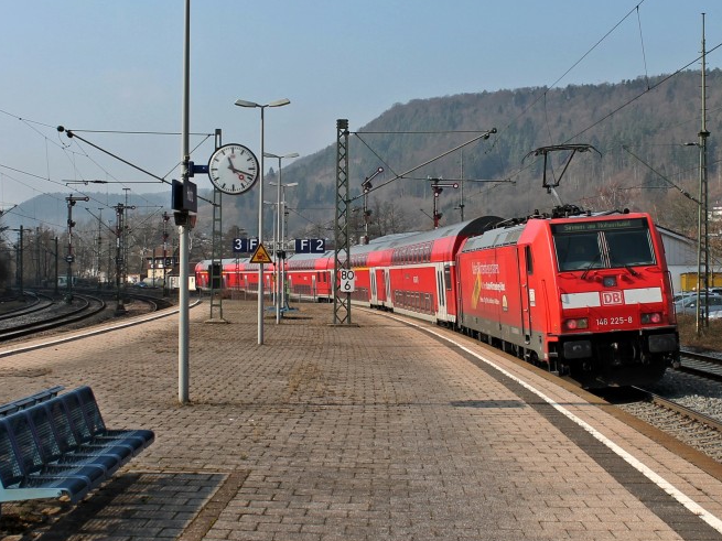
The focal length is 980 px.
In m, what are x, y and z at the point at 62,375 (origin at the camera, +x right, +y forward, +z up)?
(-4.95, 16.26, -1.74)

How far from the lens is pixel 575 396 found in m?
14.5

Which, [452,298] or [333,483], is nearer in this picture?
[333,483]

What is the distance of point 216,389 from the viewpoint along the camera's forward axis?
47.0ft

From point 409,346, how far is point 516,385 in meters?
8.90

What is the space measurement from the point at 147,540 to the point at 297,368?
1211cm

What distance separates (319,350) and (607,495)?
15.3 m

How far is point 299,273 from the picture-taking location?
217ft

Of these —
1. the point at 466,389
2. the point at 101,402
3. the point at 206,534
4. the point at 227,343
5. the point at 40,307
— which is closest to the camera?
the point at 206,534

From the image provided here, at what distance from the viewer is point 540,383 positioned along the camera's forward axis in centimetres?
1594

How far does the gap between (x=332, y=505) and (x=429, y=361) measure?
42.7 feet

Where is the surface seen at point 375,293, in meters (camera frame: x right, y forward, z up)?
(0.75, 51.41, -1.21)

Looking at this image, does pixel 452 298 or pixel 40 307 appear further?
pixel 40 307

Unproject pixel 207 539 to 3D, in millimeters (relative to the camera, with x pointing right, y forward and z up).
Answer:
(-948, 6090, -1663)

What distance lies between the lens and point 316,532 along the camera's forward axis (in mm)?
6321

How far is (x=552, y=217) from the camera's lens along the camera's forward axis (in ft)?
55.1

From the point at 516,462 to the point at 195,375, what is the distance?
857cm

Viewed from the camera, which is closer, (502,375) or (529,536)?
(529,536)

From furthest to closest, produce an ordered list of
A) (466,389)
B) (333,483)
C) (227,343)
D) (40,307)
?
(40,307) → (227,343) → (466,389) → (333,483)

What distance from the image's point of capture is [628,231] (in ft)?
51.9

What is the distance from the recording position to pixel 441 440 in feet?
33.5

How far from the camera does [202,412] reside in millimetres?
11824

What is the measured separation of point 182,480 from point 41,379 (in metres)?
8.57
